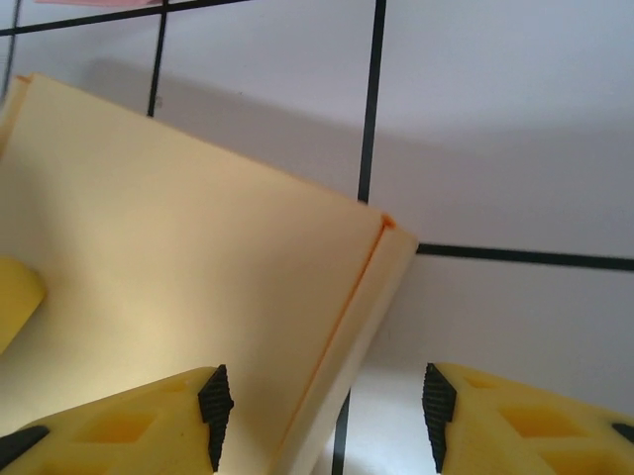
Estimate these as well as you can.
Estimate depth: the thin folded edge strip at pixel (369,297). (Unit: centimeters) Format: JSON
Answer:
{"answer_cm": 10.1}
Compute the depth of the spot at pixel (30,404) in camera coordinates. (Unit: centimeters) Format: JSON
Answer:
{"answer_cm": 12.5}
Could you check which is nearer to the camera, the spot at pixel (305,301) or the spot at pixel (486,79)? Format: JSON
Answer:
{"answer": "spot at pixel (305,301)"}
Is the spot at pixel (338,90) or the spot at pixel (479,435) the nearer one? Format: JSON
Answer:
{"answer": "spot at pixel (479,435)"}
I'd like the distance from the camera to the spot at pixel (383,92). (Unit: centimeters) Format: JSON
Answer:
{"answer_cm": 14.0}
